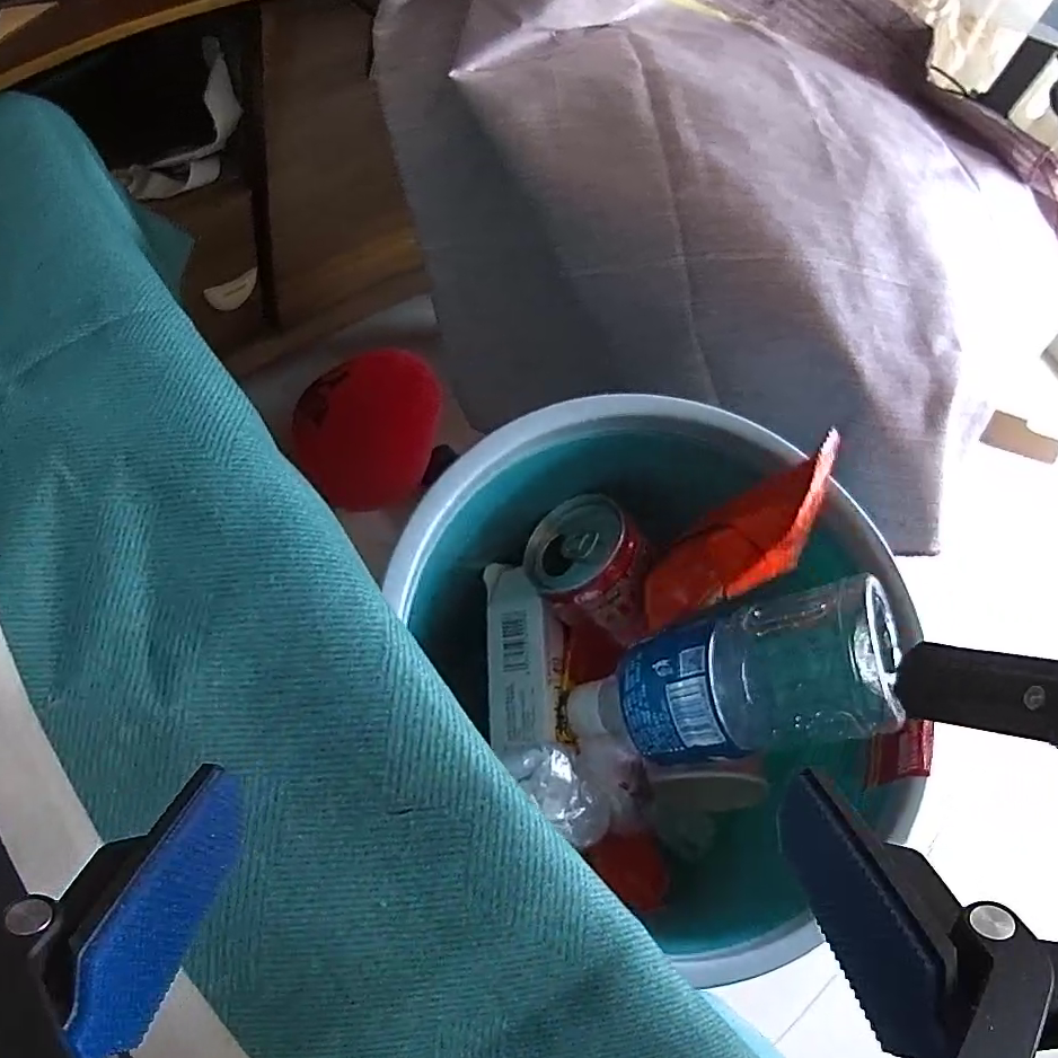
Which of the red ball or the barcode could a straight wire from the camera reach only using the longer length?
the red ball

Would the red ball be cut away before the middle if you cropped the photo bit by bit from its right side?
no

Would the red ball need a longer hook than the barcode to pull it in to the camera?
yes

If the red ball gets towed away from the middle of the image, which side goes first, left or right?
left

